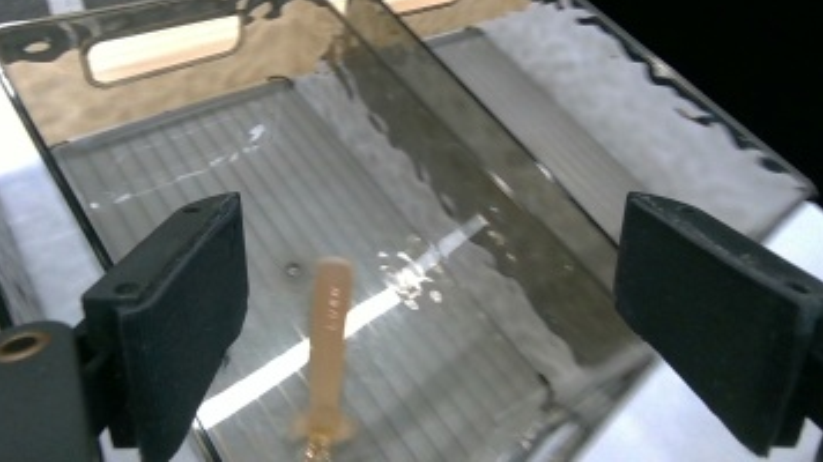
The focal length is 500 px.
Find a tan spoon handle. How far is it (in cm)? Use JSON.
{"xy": [334, 282], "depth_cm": 23.9}
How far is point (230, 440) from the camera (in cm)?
20.3
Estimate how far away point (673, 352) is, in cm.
8.5
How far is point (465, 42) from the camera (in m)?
0.421
